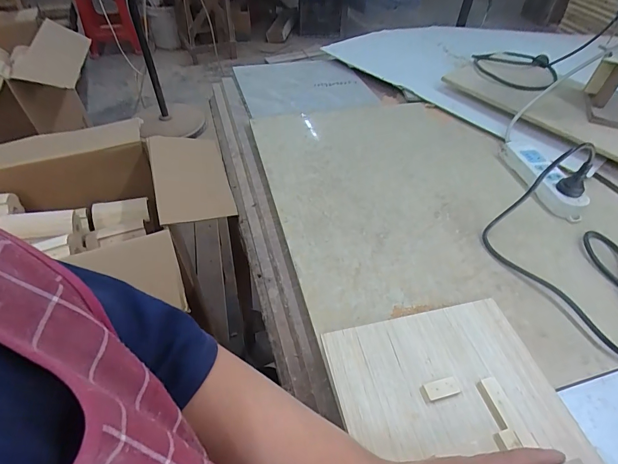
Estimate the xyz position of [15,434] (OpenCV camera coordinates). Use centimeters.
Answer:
(-11.1, 7.6, 13.3)

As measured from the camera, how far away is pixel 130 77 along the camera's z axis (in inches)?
89.71

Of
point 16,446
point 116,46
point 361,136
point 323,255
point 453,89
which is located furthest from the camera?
point 116,46

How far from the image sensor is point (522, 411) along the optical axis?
33.3cm

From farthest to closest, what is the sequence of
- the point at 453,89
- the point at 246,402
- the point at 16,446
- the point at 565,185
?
the point at 453,89 > the point at 565,185 > the point at 246,402 > the point at 16,446

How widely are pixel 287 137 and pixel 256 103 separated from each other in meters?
0.191

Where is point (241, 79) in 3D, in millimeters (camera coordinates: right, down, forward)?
(-167, -379, 875)

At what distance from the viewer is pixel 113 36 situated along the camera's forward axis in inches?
90.66

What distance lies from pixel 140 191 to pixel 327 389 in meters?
0.555

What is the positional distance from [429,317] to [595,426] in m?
0.190

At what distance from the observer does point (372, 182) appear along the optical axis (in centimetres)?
57.8

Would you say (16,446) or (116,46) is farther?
(116,46)

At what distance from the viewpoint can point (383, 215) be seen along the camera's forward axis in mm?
528

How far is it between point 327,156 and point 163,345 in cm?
46.0

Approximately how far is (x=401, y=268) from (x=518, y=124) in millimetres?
426

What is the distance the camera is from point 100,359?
188 mm

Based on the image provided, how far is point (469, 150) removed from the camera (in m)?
0.652

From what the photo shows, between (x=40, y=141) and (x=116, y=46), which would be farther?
(x=116, y=46)

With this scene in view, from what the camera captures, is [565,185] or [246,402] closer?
[246,402]

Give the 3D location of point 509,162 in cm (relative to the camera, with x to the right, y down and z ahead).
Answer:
(35.0, -12.1, 61.2)

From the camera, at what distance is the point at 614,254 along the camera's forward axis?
1.635 feet

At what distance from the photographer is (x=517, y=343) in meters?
0.380

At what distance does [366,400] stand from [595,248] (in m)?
0.420
